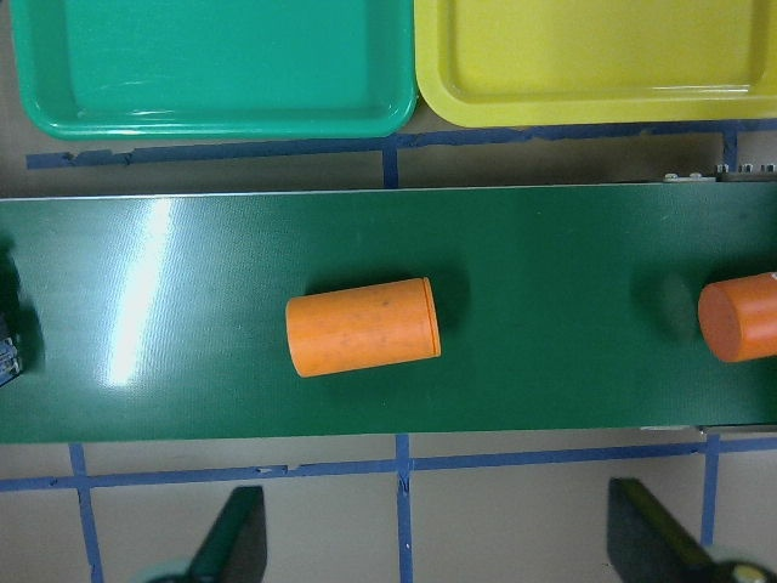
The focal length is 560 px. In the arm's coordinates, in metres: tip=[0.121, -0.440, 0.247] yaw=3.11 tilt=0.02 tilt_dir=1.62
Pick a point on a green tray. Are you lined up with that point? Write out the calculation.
Green tray: at (141, 67)
Spot straight below the gripper: (413, 365)
Error right in the image ≈ -0.175 m
Error up in the image ≈ 0.185 m
Image right, in the arm's axes = (cos(yaw), sin(yaw)) = (cos(3.11), sin(3.11)) = (-1.000, 0.032)
Image up, in the arm's axes = (-sin(yaw), cos(yaw)) = (-0.032, -1.000)
Move = error right · image right + error up · image up = -0.175 · (-1.000, 0.032) + 0.185 · (-0.032, -1.000) = (0.169, -0.191) m
New position = tip + move = (0.121, -0.440) + (0.169, -0.191) = (0.290, -0.631) m
Length of the move = √(0.169² + (-0.191)²) = 0.255 m
Lined up (within 0.02 m)? 0.255 ≥ 0.02, so no
